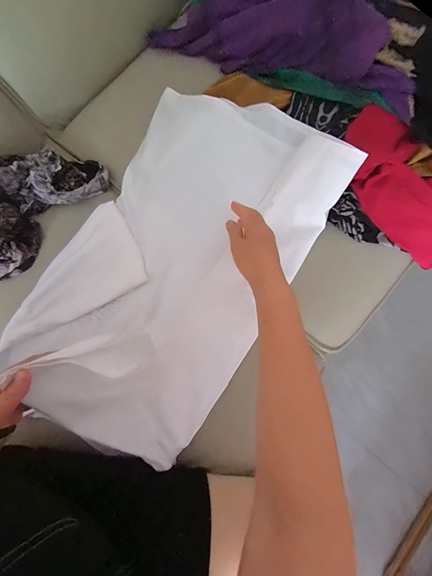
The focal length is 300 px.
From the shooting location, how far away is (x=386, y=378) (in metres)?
0.792

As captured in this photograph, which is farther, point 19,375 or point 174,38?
point 174,38

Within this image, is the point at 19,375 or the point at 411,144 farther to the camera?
the point at 411,144

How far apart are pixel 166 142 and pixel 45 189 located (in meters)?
0.227

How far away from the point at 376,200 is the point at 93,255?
486 millimetres

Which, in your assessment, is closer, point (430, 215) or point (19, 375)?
point (19, 375)

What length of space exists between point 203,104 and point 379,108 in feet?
0.932

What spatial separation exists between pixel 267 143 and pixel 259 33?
20.6cm

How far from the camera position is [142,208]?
512mm

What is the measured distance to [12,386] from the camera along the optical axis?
30.0 centimetres

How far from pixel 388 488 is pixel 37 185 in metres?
1.106

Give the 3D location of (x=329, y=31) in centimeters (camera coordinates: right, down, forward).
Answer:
(18.0, -40.8, 46.2)

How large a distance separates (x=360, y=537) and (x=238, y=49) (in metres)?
1.182

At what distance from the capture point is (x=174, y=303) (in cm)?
48.0

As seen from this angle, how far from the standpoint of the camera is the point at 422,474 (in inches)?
32.12

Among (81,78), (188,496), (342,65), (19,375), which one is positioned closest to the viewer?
(19,375)

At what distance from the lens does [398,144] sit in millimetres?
475

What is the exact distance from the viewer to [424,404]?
0.853 meters

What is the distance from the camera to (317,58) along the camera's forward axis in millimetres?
482

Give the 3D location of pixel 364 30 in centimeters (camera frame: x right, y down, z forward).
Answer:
(22.4, -39.0, 43.9)

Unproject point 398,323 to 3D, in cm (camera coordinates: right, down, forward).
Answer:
(49.5, 9.6, 82.9)

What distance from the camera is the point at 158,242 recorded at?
0.507 metres

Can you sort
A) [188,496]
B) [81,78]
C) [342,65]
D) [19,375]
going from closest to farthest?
[19,375]
[188,496]
[342,65]
[81,78]
